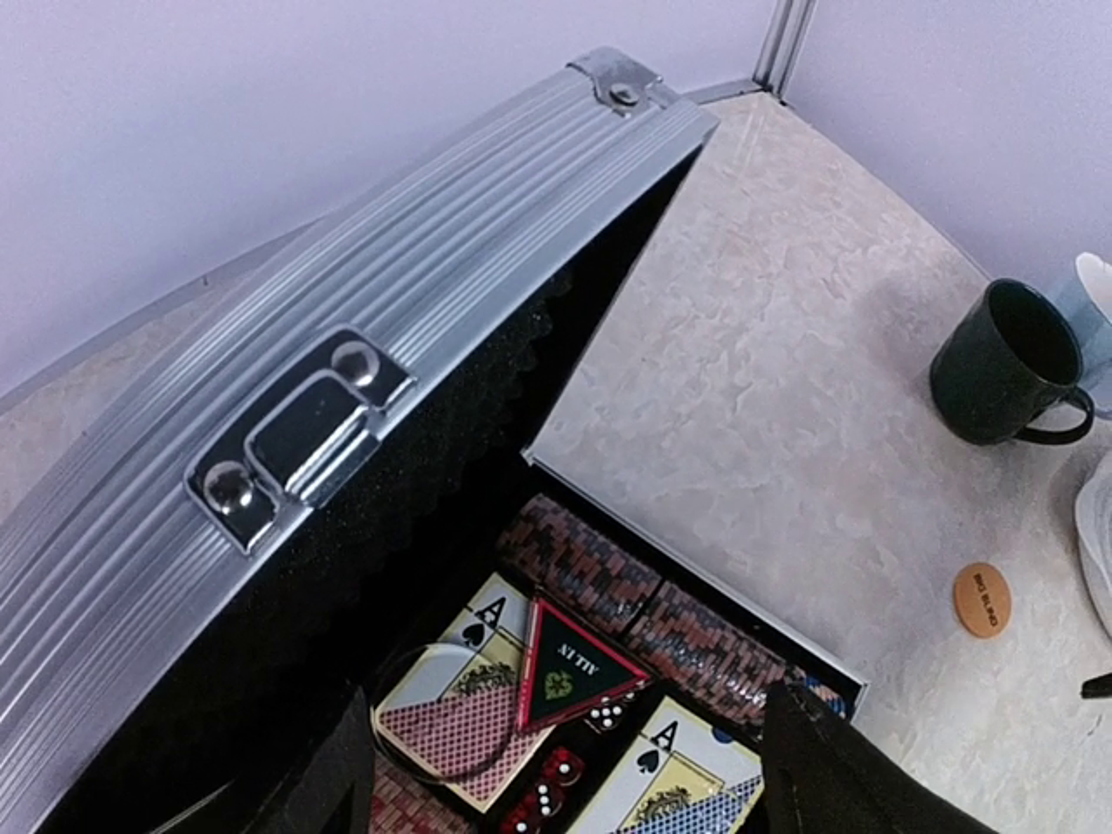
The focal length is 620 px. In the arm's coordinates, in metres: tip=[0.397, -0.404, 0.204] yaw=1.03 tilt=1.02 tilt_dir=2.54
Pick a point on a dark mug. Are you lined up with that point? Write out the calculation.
Dark mug: pixel (1010, 364)
Going straight down, the gripper lands at: (526, 746)
Offset right in the image: about 0.284 m
Offset up in the image: about 0.175 m
Image right, in the arm's axes = (cos(yaw), sin(yaw)) = (cos(1.03), sin(1.03)) = (0.515, 0.857)
Image up, in the arm's axes = (-sin(yaw), cos(yaw)) = (-0.857, 0.515)
Move = offset right * image right + offset up * image up = 0.284 * (0.515, 0.857) + 0.175 * (-0.857, 0.515) = (-0.004, 0.334) m
New position = tip + move = (0.397, -0.404) + (-0.004, 0.334) = (0.393, -0.070) m
Length of the move = sqrt((-0.004)^2 + 0.334^2) = 0.334 m
Lined up (within 0.02 m)? 0.334 >= 0.02, so no
